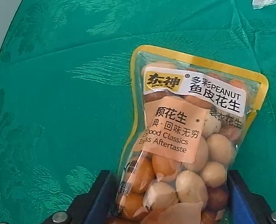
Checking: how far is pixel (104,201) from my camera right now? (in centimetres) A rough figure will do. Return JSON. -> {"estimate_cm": 9}
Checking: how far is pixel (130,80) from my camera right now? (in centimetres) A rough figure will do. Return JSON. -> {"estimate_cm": 15}
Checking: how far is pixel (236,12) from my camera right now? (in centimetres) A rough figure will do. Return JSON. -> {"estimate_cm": 17}
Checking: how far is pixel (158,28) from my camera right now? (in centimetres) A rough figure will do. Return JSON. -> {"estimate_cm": 17}
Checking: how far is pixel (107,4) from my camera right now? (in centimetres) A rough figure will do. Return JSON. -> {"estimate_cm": 20}
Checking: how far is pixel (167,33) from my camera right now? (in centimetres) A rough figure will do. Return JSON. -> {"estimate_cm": 17}
